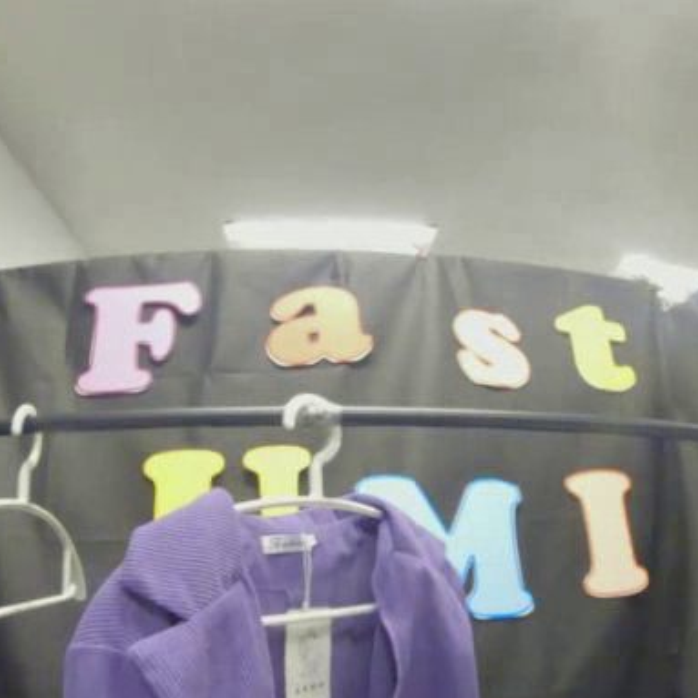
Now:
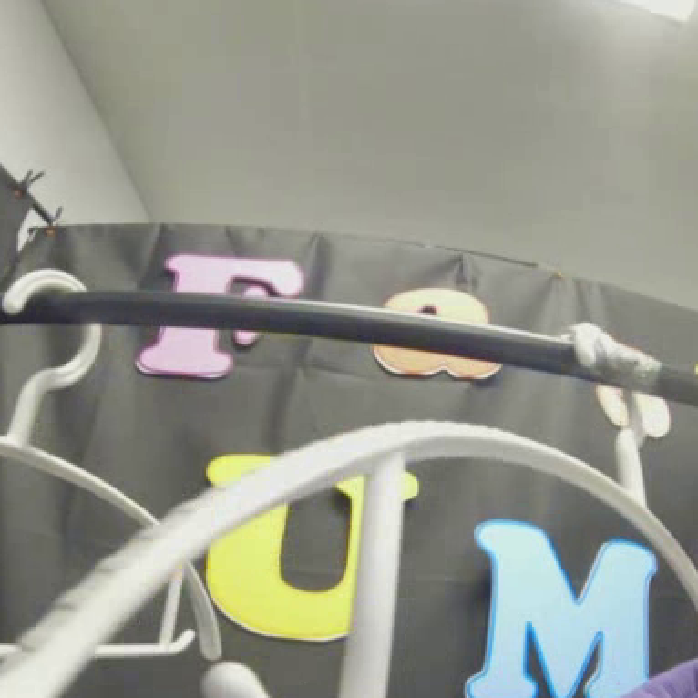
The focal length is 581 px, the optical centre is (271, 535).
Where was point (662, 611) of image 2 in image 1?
[530, 532]
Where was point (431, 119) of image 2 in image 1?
[310, 109]
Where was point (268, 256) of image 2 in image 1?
[169, 279]
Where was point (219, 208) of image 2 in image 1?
[133, 222]
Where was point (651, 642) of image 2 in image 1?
[522, 559]
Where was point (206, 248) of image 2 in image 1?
[117, 279]
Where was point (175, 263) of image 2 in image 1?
[93, 297]
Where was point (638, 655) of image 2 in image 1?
[511, 571]
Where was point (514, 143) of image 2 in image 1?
[392, 120]
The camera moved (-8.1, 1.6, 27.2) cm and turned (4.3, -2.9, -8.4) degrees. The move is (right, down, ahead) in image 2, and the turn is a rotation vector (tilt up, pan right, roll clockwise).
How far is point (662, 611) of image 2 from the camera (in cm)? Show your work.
Same point in image 1: (530, 532)
Lens distortion: too large to triangulate
Depth by eye ≈ 82.4 cm
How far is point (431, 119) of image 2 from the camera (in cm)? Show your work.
Same point in image 1: (310, 109)
Lens distortion: too large to triangulate
Depth by eye ≈ 158.3 cm
